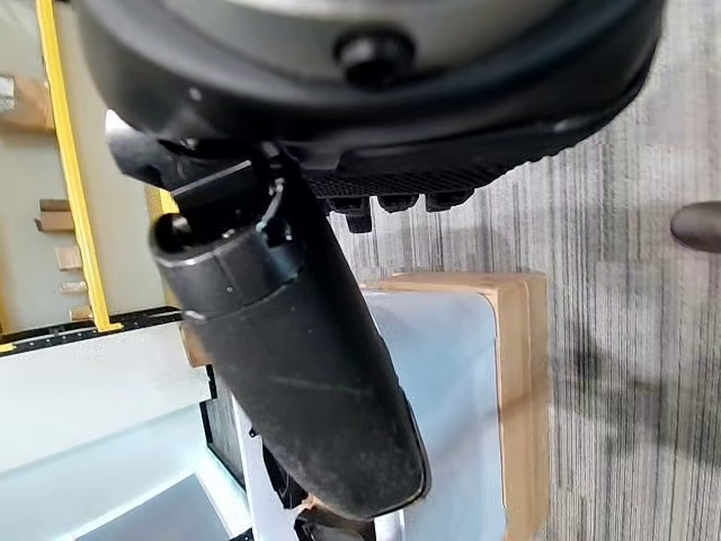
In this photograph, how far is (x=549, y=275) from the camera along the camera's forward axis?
61.7 cm

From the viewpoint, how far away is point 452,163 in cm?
6.9

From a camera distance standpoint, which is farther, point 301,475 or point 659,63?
point 659,63

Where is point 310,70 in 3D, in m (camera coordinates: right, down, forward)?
(-0.006, -0.028, 0.045)

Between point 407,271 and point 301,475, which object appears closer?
point 301,475

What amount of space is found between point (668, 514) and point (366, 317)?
752 mm

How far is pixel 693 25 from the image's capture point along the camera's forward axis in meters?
0.435

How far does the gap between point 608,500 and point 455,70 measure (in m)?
0.793

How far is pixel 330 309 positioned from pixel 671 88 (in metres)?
0.661

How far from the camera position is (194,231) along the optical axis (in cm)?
6.3

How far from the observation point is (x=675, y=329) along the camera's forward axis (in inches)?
19.64

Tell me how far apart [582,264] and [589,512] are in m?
0.444

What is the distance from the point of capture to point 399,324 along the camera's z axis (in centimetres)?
36.2

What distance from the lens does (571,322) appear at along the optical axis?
59.9 cm

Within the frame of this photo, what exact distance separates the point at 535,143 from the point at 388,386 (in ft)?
0.190

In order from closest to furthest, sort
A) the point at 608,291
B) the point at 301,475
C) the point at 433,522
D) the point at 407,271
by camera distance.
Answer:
the point at 301,475 < the point at 433,522 < the point at 608,291 < the point at 407,271

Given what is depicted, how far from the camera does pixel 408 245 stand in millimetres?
864

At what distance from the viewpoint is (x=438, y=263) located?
0.796 meters

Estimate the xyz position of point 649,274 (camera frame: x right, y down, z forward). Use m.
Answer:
(0.444, -0.015, 0.513)

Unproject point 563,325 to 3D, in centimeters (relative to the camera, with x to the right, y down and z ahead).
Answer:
(37.0, 7.3, 60.9)

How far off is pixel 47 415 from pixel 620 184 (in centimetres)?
229.9

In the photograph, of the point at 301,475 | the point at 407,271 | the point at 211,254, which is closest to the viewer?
the point at 211,254

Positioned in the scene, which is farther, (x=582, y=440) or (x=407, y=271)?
(x=407, y=271)
